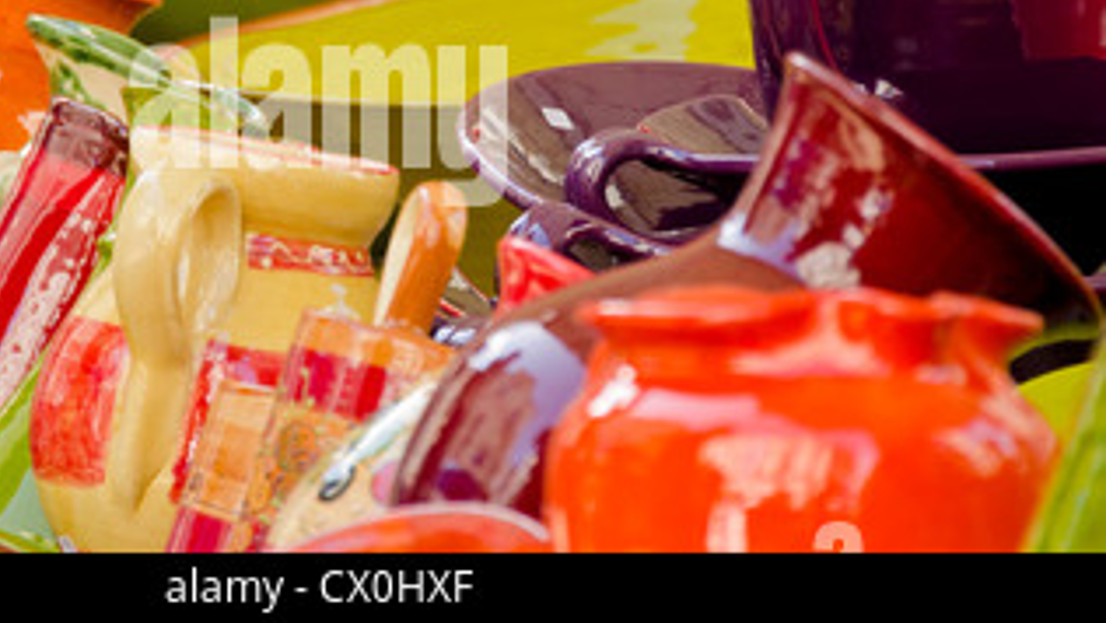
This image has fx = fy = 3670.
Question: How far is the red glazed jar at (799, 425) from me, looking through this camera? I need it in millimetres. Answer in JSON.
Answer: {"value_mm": 963}

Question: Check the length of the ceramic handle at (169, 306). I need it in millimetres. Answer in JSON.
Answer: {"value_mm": 108}

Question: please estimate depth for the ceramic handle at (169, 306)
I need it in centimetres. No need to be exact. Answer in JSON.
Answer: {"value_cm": 119}

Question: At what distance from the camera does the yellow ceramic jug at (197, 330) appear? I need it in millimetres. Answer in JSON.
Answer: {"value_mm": 1211}

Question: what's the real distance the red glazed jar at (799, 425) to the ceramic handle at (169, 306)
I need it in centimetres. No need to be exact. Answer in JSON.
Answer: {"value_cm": 29}

